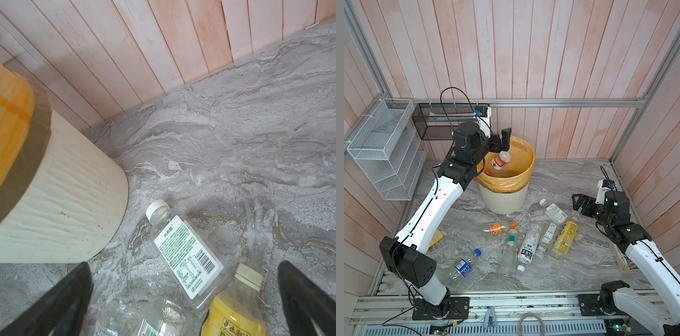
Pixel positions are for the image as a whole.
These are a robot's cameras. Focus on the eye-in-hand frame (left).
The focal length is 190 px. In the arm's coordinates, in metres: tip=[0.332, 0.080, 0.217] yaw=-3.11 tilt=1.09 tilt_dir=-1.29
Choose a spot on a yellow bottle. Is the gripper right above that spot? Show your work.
Yellow bottle: pixel (236, 315)
Going straight down, the gripper lands at: (240, 283)
Error right in the image ≈ -0.006 m
Error up in the image ≈ -0.028 m
Image right, in the arm's axes = (cos(yaw), sin(yaw)) = (cos(-3.11), sin(-3.11)) = (-1.000, -0.032)
Image up, in the arm's axes = (-sin(yaw), cos(yaw)) = (0.032, -1.000)
Move = error right × image right + error up × image up = -0.006 × (-1.000, -0.032) + (-0.028) × (0.032, -1.000) = (0.005, 0.028) m
New position = tip + move = (0.332, 0.080) + (0.005, 0.028) = (0.337, 0.108) m
Length of the move = √(0.005² + 0.028²) = 0.028 m
Lined up (within 0.02 m)? 0.028 ≥ 0.02, so no
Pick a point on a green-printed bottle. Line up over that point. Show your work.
Green-printed bottle: pixel (187, 255)
Going straight down, the gripper lands at: (240, 283)
Error right in the image ≈ -0.067 m
Error up in the image ≈ 0.032 m
Image right, in the arm's axes = (cos(yaw), sin(yaw)) = (cos(-3.11), sin(-3.11)) = (-1.000, -0.032)
Image up, in the arm's axes = (-sin(yaw), cos(yaw)) = (0.032, -1.000)
Move = error right × image right + error up × image up = -0.067 × (-1.000, -0.032) + 0.032 × (0.032, -1.000) = (0.068, -0.030) m
New position = tip + move = (0.332, 0.080) + (0.068, -0.030) = (0.400, 0.050) m
Length of the move = √(0.068² + (-0.030)²) = 0.074 m
Lined up already (within 0.02 m)? 0.074 ≥ 0.02, so no
